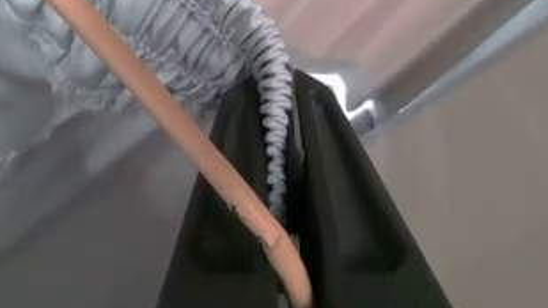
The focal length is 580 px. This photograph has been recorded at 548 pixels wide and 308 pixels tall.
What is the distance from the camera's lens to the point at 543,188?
3.552 feet

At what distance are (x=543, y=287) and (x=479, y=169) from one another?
0.245m

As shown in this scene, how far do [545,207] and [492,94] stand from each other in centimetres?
24.5

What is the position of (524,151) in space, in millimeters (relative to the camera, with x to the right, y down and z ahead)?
(462, -7, 1118)

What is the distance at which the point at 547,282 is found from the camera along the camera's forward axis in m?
1.067

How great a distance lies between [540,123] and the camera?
3.601 feet

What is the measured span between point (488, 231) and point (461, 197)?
86 millimetres

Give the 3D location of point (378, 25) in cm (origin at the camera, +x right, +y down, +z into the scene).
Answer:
(25.4, -32.2, 144.1)

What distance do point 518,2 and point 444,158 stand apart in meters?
0.386

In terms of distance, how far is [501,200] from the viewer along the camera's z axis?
3.757 ft

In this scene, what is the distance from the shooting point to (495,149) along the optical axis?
1.165m

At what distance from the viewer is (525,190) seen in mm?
1109

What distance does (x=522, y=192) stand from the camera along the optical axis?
1112mm

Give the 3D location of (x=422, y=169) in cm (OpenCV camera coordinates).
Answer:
(31.9, 3.0, 129.7)

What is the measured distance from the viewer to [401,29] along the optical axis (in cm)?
145.4

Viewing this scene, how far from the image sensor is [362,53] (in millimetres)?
1567
